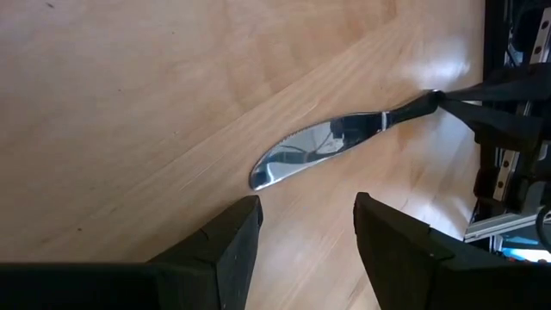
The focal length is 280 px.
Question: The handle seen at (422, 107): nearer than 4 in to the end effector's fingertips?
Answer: no

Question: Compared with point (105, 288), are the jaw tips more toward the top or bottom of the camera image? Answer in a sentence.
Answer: The jaw tips are nearer the top of the camera image than point (105, 288).

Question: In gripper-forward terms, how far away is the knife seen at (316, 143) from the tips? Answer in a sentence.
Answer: The remaining forward travel before the fingers are even with the knife seen at (316, 143) is 23 mm.

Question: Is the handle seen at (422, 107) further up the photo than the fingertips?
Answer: Yes.

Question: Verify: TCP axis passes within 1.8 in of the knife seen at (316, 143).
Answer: yes

